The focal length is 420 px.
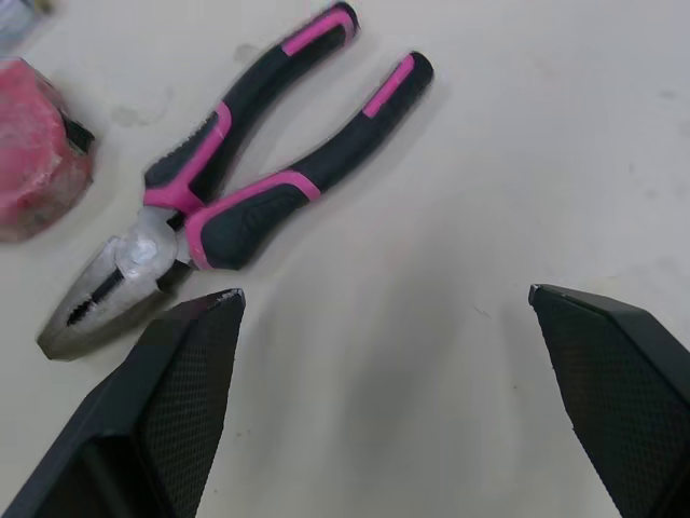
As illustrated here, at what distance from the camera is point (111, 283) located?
5.08 inches

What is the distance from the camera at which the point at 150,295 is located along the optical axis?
0.430 ft

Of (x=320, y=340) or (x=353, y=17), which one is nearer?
(x=320, y=340)

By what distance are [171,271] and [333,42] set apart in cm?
9.8

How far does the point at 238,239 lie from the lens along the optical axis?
132mm

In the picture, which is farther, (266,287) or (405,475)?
(266,287)

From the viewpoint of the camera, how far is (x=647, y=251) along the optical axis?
121 mm

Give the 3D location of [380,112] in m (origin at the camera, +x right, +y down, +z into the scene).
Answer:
(0.011, -0.048, 0.139)

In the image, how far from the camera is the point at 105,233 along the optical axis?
0.489ft

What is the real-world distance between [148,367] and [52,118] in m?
0.133

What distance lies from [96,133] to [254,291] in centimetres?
9.3

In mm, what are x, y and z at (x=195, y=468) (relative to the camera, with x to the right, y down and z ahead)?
(-26, 36, 71)

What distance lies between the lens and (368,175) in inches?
5.45

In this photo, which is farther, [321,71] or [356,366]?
[321,71]

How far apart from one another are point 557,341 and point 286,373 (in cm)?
7.2

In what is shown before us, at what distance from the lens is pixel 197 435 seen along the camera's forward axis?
0.072 metres

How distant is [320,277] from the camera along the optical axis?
130 millimetres

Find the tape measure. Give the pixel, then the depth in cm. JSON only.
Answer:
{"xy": [38, 178], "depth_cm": 14.5}
